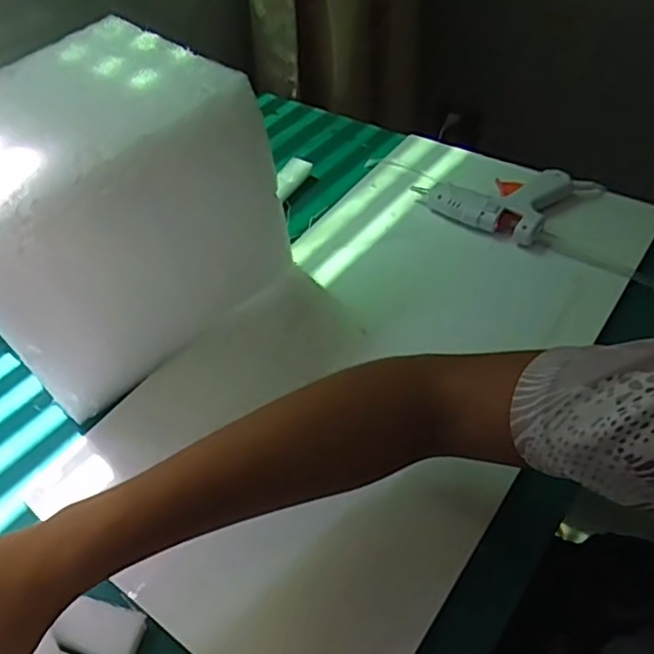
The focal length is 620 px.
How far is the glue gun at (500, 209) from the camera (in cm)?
64.6
